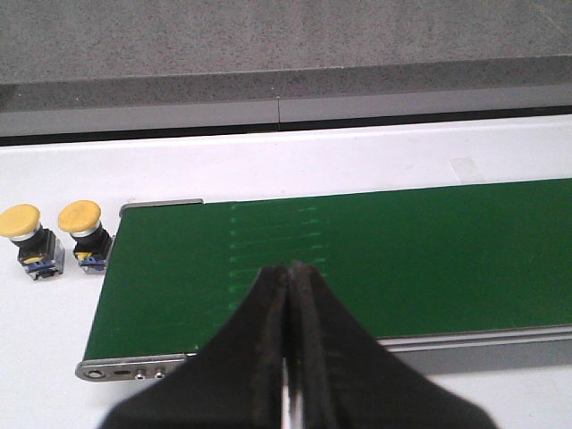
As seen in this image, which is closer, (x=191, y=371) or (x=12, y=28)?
(x=191, y=371)

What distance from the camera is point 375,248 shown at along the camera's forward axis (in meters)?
0.38

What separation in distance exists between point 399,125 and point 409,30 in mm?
125

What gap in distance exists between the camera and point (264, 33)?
601 mm

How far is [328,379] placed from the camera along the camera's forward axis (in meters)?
0.07

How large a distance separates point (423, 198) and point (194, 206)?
21.7cm

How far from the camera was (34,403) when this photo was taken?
36.3 cm

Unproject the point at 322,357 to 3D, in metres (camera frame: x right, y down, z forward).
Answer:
(0.006, 0.027, 0.072)

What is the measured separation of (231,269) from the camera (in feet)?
1.21

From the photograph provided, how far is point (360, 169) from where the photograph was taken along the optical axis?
546 mm

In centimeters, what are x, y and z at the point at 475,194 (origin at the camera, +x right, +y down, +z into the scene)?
(17.9, 0.0, 41.6)

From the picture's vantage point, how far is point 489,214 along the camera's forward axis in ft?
1.31

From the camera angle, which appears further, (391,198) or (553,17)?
(553,17)

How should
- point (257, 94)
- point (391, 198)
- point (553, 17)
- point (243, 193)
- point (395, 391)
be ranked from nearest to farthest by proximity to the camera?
point (395, 391) < point (391, 198) < point (243, 193) < point (257, 94) < point (553, 17)

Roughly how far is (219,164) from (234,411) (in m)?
0.51

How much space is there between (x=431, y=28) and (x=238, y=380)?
62.0cm

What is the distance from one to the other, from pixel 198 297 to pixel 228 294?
2.4 centimetres

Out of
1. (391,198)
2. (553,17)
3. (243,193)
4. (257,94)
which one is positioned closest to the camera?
(391,198)

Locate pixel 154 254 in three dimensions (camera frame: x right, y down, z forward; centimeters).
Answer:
(-11.5, 5.2, 38.2)

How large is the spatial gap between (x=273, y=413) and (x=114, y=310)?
0.32 meters

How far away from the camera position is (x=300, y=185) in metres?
0.53

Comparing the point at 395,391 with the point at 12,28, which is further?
the point at 12,28

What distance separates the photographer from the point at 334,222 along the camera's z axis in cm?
39.9
